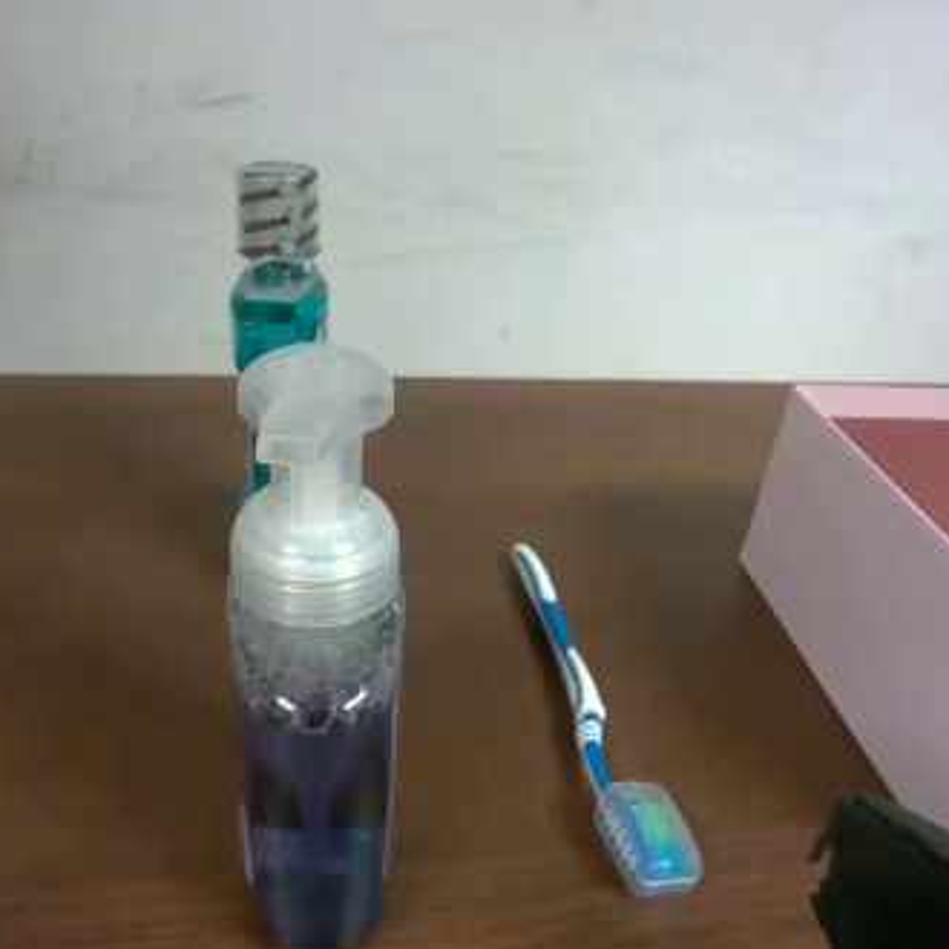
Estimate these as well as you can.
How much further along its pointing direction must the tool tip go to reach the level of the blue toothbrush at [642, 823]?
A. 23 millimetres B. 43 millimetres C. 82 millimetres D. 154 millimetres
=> D
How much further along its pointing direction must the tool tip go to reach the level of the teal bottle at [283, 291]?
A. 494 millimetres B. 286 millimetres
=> B
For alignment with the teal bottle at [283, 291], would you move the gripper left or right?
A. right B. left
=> B
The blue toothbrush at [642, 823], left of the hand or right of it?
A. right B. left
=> A
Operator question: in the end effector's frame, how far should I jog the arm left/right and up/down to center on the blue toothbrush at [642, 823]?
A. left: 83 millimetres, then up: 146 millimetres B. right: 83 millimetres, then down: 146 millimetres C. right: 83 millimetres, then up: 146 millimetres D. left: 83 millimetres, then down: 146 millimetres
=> B
